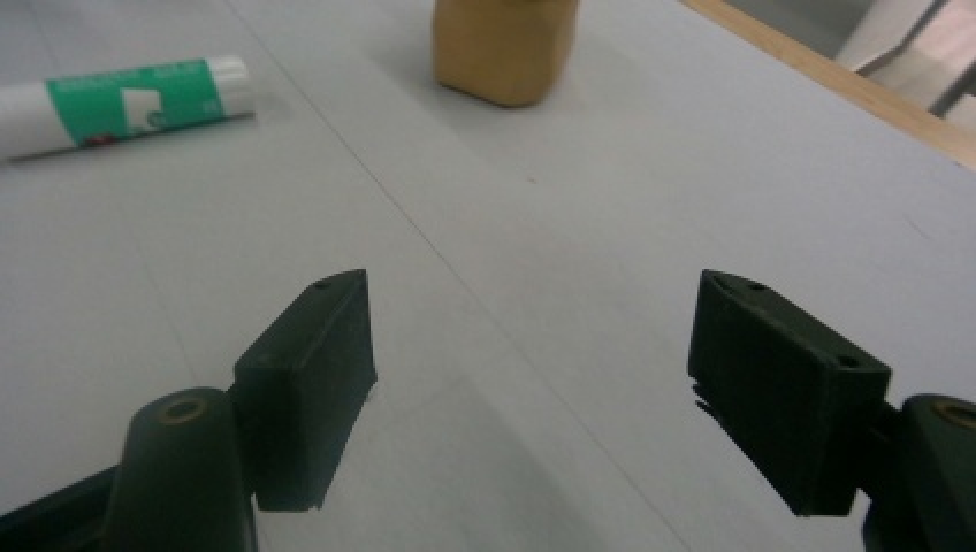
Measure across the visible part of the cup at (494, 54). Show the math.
Actual size: about 6.8 cm
Edges: (433, 54), (567, 54)
Apparent size = 567 - 433 = 134 px
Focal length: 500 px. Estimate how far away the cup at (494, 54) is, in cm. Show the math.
Depth = focal length * actual size / apparent size = 500 * 6.8 / 134 = 25.4 cm
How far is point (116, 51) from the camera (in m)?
0.252
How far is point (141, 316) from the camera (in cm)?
16.4
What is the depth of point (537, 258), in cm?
20.3
